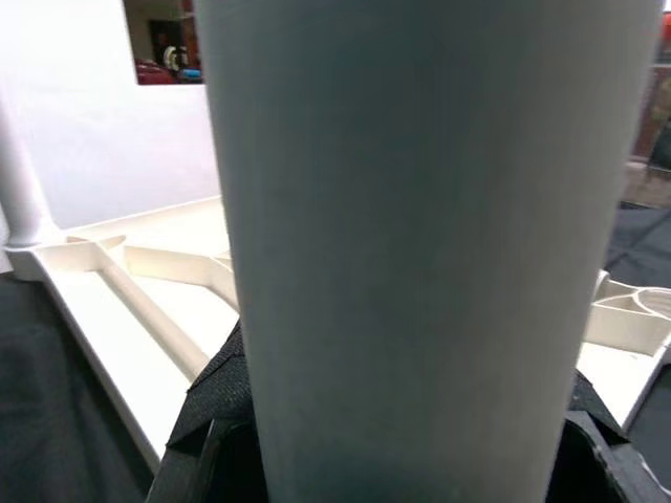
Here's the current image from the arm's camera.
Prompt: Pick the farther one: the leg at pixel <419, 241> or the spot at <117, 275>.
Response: the spot at <117, 275>

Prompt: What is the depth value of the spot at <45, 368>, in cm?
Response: 27 cm

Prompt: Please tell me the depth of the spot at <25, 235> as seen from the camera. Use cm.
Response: 40 cm

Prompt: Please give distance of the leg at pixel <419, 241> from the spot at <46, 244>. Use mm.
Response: 445 mm

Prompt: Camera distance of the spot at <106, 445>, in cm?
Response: 22 cm

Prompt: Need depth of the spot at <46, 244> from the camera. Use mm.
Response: 392 mm

